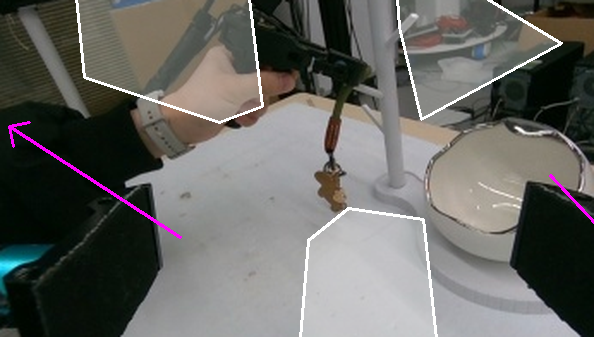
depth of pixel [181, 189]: 621 millimeters.
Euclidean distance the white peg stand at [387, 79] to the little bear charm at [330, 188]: 132 millimeters.
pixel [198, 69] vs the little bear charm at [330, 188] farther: The little bear charm at [330, 188].
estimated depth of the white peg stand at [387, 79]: 400 millimeters.
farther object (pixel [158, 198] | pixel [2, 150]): Pixel [158, 198].
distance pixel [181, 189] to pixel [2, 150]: 325 millimeters.
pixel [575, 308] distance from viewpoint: 70 millimeters.
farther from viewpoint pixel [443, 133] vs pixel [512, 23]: Pixel [512, 23].
